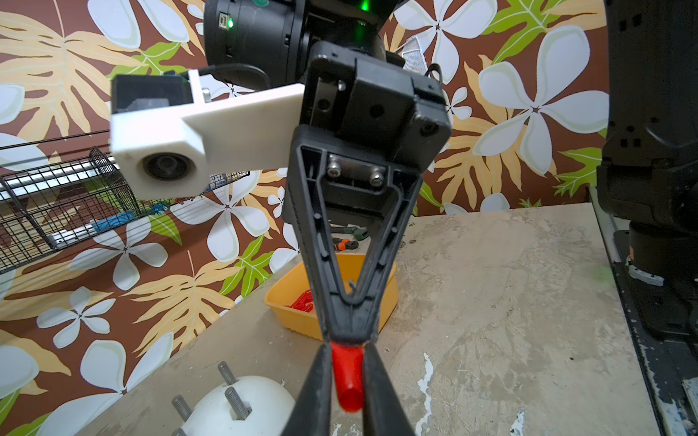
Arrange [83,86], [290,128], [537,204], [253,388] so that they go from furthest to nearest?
1. [537,204]
2. [83,86]
3. [253,388]
4. [290,128]

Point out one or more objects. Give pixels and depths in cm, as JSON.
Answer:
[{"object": "red sleeve", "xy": [348, 379], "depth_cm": 8.2}]

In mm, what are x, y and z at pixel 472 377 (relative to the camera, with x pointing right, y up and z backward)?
(138, -168, -288)

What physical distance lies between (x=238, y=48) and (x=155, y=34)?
2.133ft

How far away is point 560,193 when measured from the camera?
586mm

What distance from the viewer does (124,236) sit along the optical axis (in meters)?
0.531

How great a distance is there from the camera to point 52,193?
0.450 m

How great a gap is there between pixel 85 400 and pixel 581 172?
3.514 ft

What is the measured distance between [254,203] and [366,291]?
28.56 inches

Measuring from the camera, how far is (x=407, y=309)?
41.7cm

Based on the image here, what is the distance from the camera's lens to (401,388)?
305mm

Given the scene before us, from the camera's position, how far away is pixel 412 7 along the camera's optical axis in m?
0.588

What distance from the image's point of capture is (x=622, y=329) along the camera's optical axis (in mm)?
279

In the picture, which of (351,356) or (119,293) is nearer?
(351,356)

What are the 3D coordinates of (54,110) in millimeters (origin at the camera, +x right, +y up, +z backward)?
(-541, 186, -464)

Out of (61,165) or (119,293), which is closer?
(61,165)

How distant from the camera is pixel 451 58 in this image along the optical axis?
23.18 inches

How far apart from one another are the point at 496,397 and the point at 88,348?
68.0 cm
